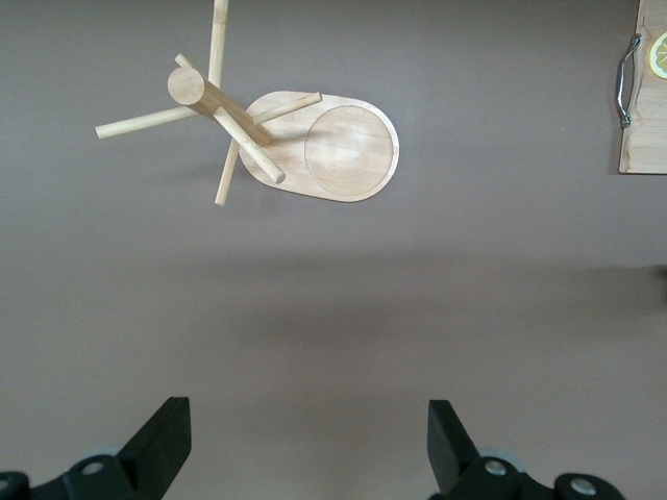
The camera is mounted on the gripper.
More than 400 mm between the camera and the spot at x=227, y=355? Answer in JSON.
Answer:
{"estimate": true}
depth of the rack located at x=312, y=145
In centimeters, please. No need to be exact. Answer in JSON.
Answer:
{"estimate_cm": 54}
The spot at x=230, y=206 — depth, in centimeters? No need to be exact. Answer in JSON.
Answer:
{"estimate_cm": 56}
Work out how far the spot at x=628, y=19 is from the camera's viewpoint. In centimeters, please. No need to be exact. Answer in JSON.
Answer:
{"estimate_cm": 53}
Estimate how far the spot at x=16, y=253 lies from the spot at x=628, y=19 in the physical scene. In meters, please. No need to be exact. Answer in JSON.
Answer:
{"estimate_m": 0.89}
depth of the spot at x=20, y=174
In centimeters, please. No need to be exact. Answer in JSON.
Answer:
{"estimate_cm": 55}
